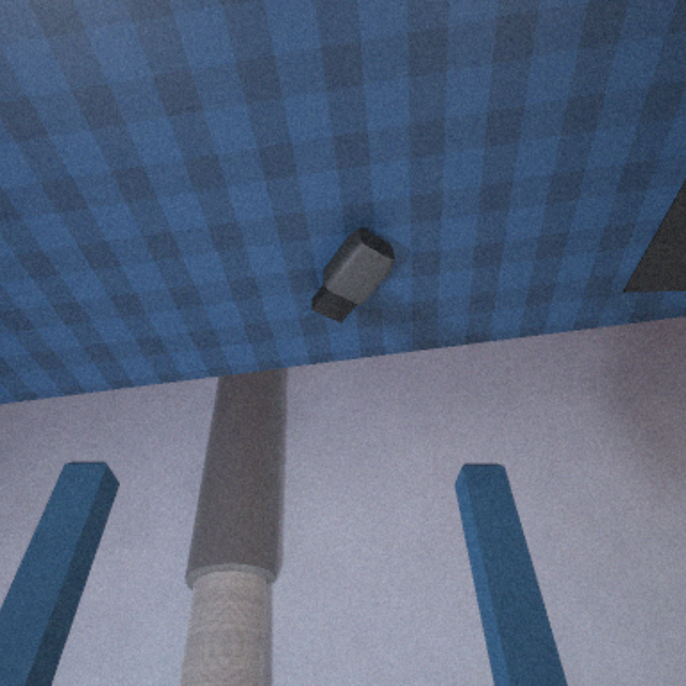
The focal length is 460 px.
Q: In image terms, is the plug seen at [352, 274] left of the end effector?
(A) No
(B) Yes
A: A
Q: For alignment with the point at [490, 263], what lateral step should the arm take?
(A) 89 mm to the right
(B) 89 mm to the left
A: A
Q: my fingertips and the point at [401, 654]: how far apart?
(A) 382 mm
(B) 634 mm
A: A
Q: After a 80 mm push forward along its pointing axis, is the end effector still shy of the plug seen at [352, 274]?
(A) Yes
(B) No
A: A
Q: Quick one: fingertip distance to the point at [602, 15]?
(A) 180 mm
(B) 366 mm
A: A
